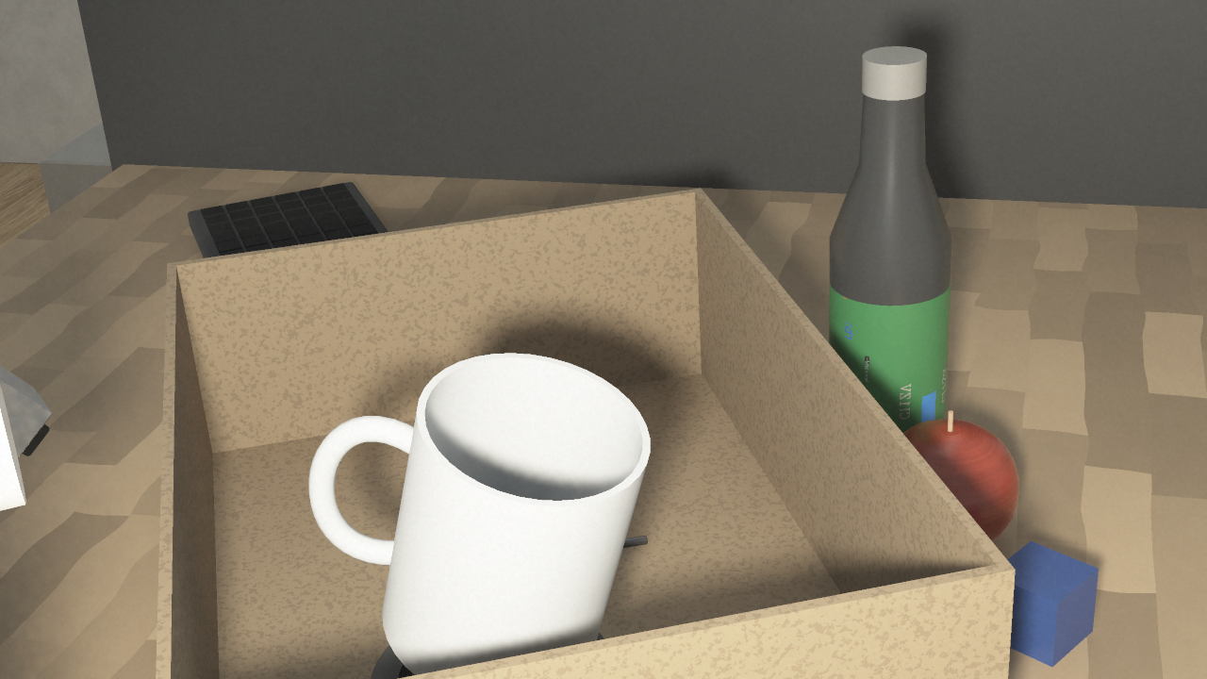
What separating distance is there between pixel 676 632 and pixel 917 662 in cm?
9.5

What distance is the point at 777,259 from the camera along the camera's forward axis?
1124mm

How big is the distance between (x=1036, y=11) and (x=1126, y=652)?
1.826ft

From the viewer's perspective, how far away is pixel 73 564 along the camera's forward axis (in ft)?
2.730

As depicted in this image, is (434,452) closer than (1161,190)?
Yes

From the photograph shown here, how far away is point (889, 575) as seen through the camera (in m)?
0.693

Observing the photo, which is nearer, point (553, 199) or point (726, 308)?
point (726, 308)

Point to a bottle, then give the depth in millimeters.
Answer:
[893,250], 774 millimeters

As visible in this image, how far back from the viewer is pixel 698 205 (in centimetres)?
91.8

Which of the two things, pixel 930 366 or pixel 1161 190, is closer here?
pixel 930 366

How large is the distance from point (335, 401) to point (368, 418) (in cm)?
32.5

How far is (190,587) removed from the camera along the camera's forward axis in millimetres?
669

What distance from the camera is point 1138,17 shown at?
111.4 cm

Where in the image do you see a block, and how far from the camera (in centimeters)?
[1050,603], 69.9 centimeters

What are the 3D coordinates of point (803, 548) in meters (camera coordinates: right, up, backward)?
(0.099, -0.104, -0.801)

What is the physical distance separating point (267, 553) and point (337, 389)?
12.7 centimetres

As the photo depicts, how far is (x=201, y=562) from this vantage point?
2.415 feet

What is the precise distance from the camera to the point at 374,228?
1.174 m

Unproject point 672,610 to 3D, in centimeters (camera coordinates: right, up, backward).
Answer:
(3.3, -12.8, -76.1)
